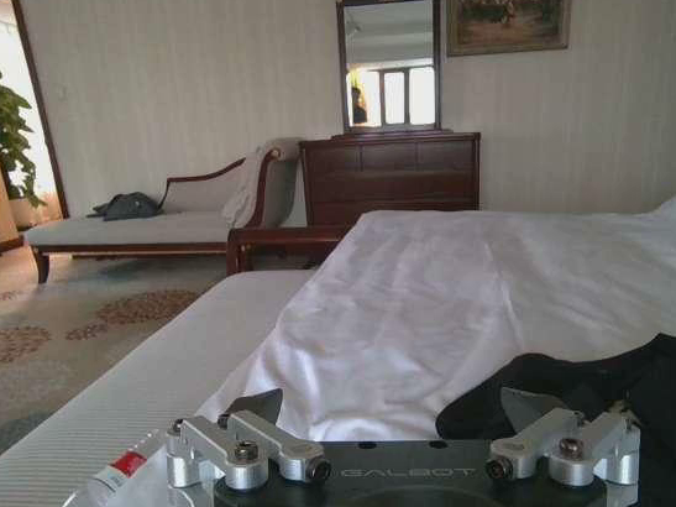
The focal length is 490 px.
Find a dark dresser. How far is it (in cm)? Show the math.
Location: (357, 174)
Endpoints: (304, 182), (478, 169)
Size in pixels = √((478 - 304)² + (182 - 169)²) = 174 px
Real size ≈ 112.2 cm
Depth = focal length · real size / size in pixels = 490 · 112.2 / 174 = 316.0 cm
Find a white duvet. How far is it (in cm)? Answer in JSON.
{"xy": [426, 299], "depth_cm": 88.8}
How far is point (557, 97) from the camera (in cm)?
329.4
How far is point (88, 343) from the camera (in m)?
2.346
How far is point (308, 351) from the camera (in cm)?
69.0
